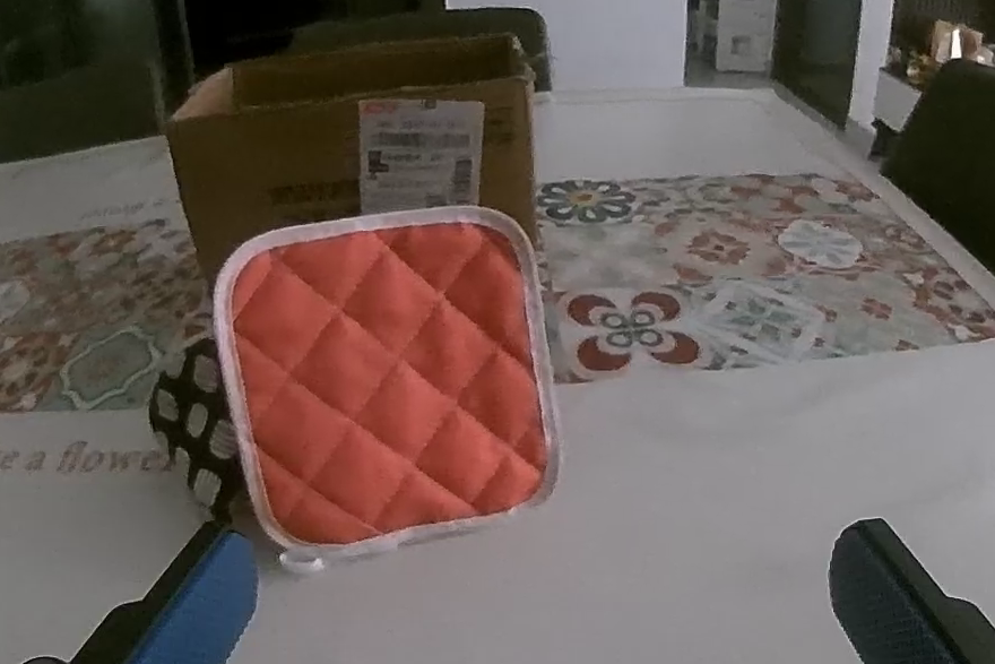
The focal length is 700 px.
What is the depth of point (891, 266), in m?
0.51
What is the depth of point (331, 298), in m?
0.29
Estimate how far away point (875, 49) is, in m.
2.52
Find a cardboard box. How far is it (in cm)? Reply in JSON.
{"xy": [264, 147], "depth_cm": 39.7}
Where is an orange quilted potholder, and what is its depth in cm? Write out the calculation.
Position in the image: (383, 346)
Edges: (362, 216), (415, 535)
Span in pixels = sqrt((415 - 362)**2 + (535 - 216)**2) = 323 px
Actual span ~ 14.6 cm
Depth = focal length * actual span / span in pixels = 700 * 14.6 / 323 = 31.6 cm
